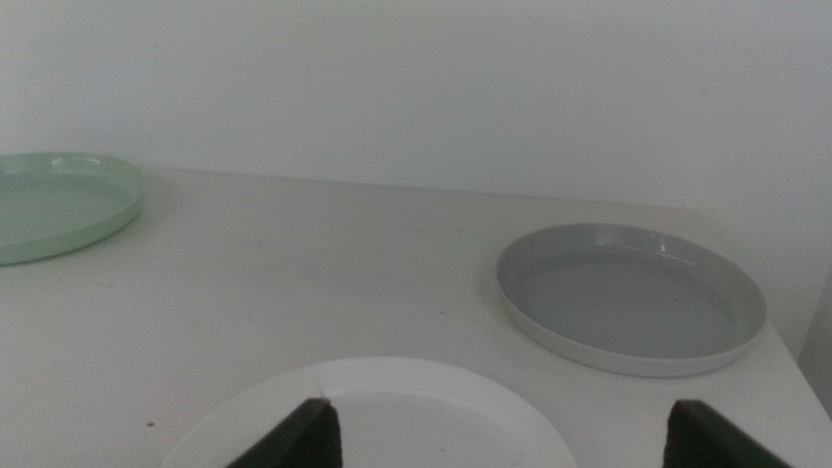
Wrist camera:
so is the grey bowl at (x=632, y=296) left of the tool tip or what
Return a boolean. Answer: false
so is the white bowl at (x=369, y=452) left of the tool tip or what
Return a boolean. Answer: true
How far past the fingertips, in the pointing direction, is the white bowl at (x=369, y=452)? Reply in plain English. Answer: Roughly 18.7 cm ahead of the tips.
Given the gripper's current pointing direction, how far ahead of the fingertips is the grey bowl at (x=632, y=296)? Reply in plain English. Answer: 36.5 cm more.
